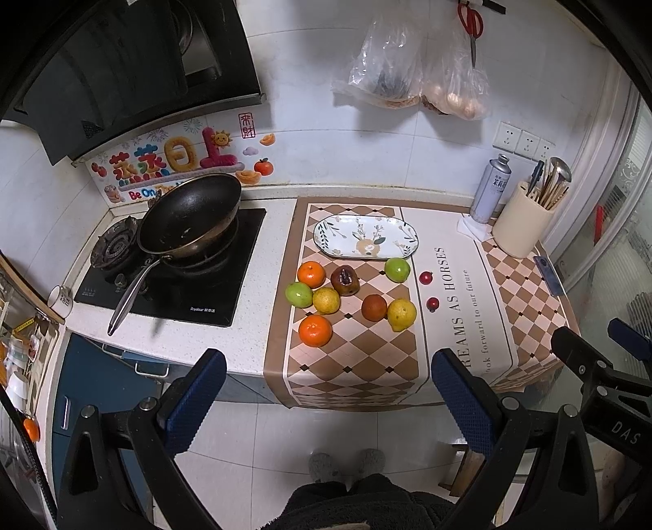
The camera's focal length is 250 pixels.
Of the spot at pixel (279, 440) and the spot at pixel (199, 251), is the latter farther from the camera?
Nope
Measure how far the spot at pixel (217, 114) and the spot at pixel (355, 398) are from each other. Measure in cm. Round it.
84 centimetres
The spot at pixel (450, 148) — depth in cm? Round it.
61 centimetres
